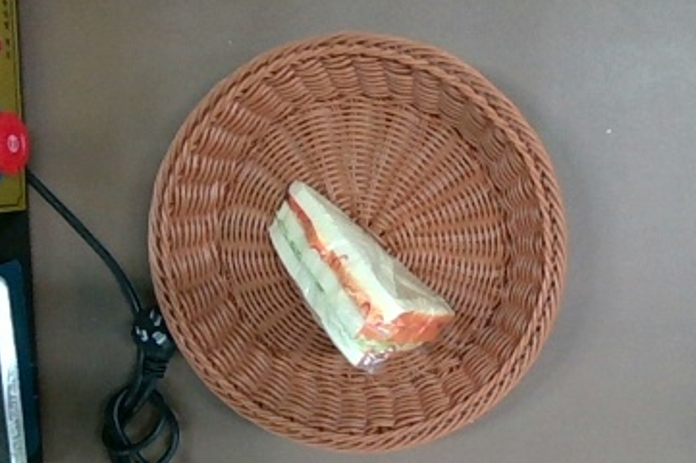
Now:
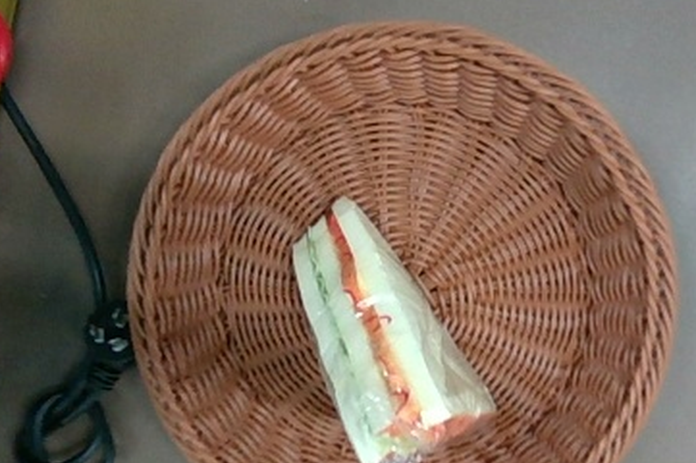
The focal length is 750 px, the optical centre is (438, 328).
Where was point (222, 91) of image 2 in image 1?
[185, 126]
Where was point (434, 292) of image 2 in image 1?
[383, 235]
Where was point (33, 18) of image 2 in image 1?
[35, 111]
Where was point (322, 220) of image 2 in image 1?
[285, 203]
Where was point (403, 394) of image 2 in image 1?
[366, 304]
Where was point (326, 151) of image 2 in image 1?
[275, 151]
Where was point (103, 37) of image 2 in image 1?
[89, 112]
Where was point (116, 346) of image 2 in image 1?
[158, 339]
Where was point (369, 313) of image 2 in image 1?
[331, 257]
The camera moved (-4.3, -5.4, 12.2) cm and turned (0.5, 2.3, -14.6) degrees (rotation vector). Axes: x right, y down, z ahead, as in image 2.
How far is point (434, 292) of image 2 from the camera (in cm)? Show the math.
Match in image 1: (383, 235)
Lens distortion: small
With the camera's turn undone = (383, 235) rotated by (-0.5, -2.3, 14.6) degrees = (378, 227)
Shift in y = 227 - 292 = -65 px
Pixels from centre = 227 - 328 = -101 px
Depth = (focal length * move down - pixels from centre * move ahead) / shift = (750 * (-5.4) - (-101) * 12.2) / (-65) = (-4050 - (-1232.2)) / (-65) = -2817.8 / (-65) = 43.4 cm
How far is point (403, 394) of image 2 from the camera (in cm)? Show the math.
Match in image 1: (366, 304)
Lens distortion: small
With the camera's turn undone = (366, 304) rotated by (-0.5, -2.3, 14.6) degrees = (343, 289)
Shift in y = 289 - 394 = -105 px
Pixels from centre = 289 - 328 = -39 px
Depth = (focal length * move down - pixels from centre * move ahead) / shift = (750 * (-5.4) - (-39) * 12.2) / (-105) = (-4050 - (-475.8)) / (-105) = -3574.2 / (-105) = 34.0 cm
